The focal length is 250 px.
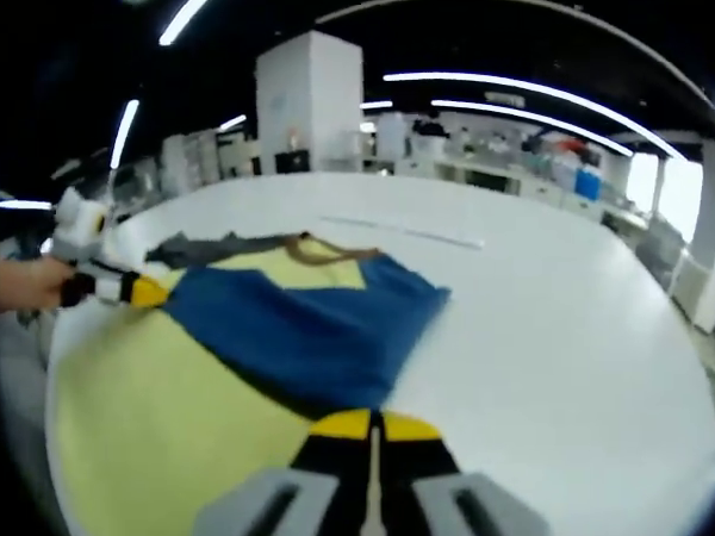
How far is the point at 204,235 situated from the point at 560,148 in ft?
21.784

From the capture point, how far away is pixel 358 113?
9.615ft

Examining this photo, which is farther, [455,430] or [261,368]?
[261,368]

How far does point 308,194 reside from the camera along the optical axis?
68.6 centimetres

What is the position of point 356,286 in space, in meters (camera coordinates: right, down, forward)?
(-0.001, 0.018, 0.242)

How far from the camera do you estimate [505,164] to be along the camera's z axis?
2.800 metres

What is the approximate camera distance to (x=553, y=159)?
402.5cm

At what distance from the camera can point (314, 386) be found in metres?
0.136

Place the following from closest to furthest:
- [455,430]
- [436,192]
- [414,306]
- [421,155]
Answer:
[455,430], [414,306], [436,192], [421,155]

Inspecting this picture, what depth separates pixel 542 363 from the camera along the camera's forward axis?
0.144 m

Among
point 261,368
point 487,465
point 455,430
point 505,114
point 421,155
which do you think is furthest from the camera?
point 505,114

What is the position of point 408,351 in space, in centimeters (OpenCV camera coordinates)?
(3.4, 5.6, 15.9)

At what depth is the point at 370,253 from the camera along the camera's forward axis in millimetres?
303

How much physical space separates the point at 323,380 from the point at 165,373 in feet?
0.454

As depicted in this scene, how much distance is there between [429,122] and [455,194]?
406.4 cm

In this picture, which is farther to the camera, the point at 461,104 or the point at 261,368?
the point at 461,104

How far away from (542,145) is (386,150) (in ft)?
15.281

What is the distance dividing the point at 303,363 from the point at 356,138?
2.658m

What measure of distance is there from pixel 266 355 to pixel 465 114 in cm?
679.0

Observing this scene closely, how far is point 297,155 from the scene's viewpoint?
8.187 ft

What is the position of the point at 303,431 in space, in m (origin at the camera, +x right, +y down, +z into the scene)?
(-0.032, 0.090, 0.116)

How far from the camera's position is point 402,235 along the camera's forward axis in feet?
1.234

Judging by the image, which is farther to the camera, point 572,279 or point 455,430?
point 572,279
